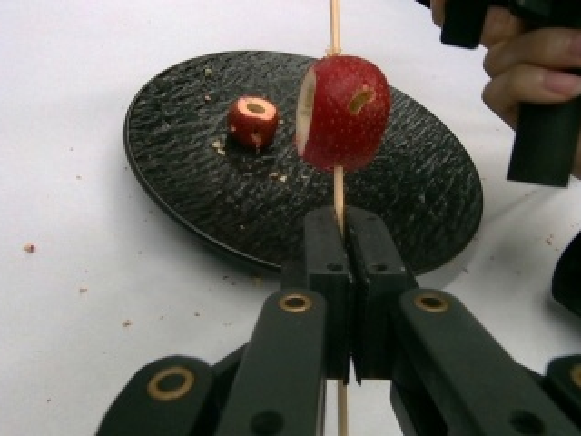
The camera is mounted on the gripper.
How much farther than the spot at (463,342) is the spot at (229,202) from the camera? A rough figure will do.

14 centimetres

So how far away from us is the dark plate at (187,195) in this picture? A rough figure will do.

18 centimetres

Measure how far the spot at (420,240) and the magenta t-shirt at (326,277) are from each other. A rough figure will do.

no magenta t-shirt in this image

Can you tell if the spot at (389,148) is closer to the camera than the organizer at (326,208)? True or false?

not in this picture

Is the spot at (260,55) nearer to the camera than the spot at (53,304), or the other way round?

the spot at (53,304)

